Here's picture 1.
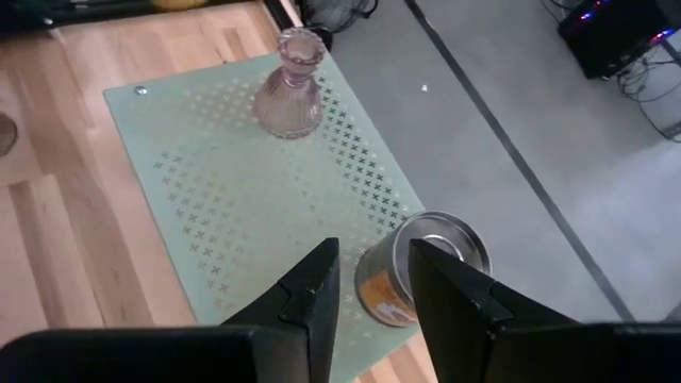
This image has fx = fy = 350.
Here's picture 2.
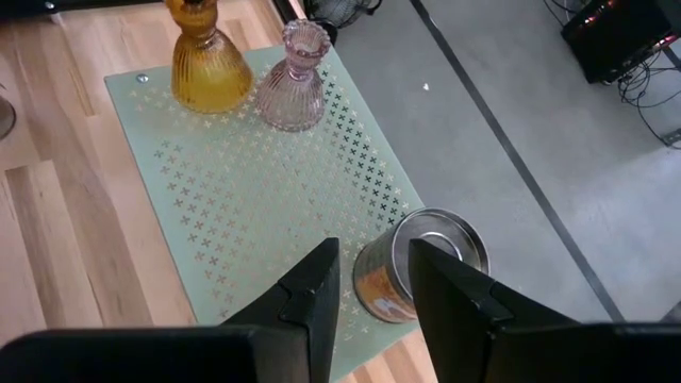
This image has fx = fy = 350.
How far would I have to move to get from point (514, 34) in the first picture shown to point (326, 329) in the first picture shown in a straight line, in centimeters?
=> 266 centimeters
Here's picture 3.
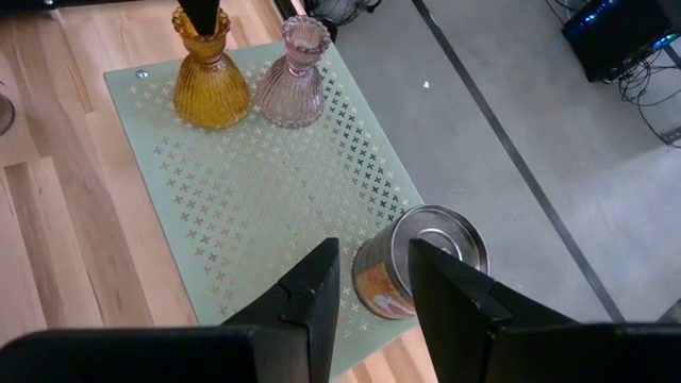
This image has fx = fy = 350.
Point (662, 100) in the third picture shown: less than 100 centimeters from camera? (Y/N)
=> N
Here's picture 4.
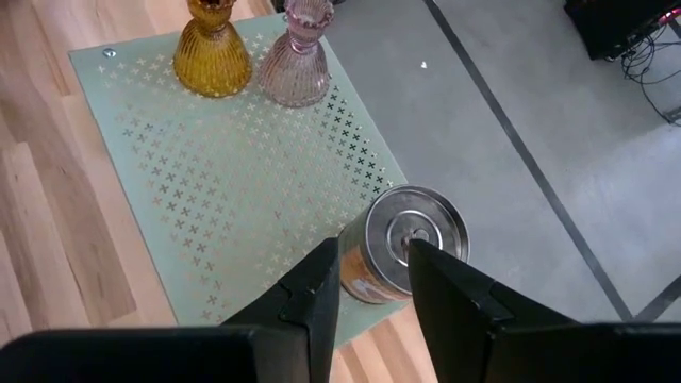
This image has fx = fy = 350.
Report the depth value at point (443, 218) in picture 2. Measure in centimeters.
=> 25 centimeters
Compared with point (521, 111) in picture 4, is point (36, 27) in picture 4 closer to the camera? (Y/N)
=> Y
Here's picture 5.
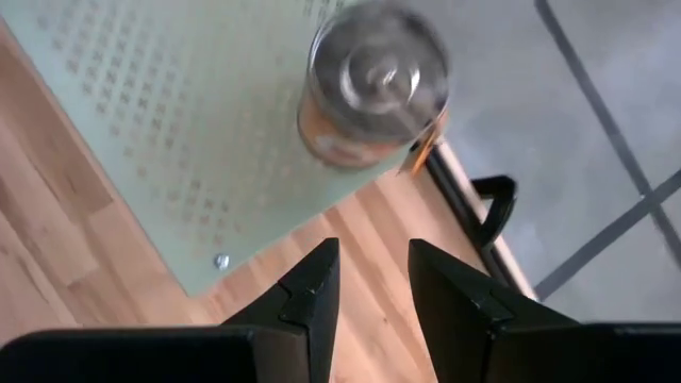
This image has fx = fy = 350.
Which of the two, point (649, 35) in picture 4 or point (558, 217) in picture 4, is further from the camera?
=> point (649, 35) in picture 4
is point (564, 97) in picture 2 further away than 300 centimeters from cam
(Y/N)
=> N
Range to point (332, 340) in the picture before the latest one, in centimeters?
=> 9 centimeters
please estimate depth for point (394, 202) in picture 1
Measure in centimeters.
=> 34 centimeters
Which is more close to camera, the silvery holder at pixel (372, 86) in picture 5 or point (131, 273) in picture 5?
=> the silvery holder at pixel (372, 86) in picture 5
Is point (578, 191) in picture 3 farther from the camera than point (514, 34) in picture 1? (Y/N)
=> N
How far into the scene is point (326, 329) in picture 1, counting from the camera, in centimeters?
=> 8 centimeters
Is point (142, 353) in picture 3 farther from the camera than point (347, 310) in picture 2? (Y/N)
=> N
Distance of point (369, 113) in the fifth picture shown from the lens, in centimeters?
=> 17 centimeters
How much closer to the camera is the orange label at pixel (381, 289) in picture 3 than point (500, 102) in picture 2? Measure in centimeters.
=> 170 centimeters
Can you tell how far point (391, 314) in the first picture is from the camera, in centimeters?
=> 26 centimeters
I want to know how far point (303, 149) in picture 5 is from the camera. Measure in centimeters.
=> 25 centimeters
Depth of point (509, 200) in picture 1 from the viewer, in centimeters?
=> 169 centimeters
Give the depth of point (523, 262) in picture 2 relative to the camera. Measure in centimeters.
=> 159 centimeters
